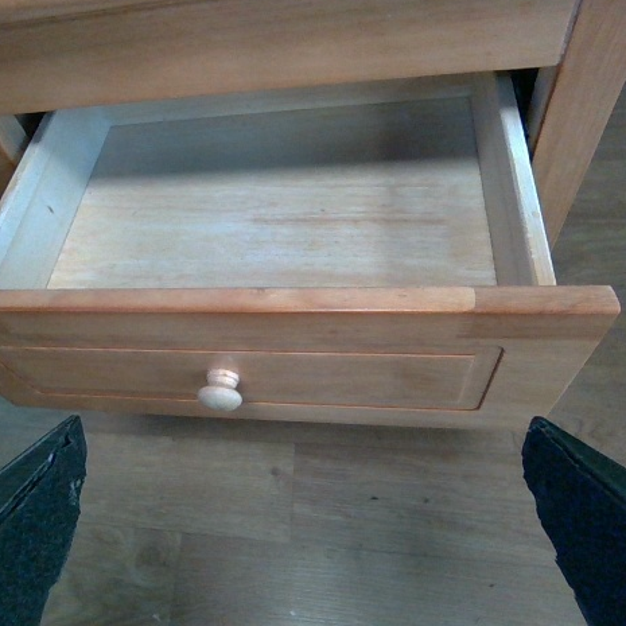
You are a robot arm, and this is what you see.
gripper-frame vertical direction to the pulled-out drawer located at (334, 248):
down
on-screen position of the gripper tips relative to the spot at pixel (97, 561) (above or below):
above
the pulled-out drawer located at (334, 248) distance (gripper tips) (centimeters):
30.1
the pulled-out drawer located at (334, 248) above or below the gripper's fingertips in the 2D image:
above
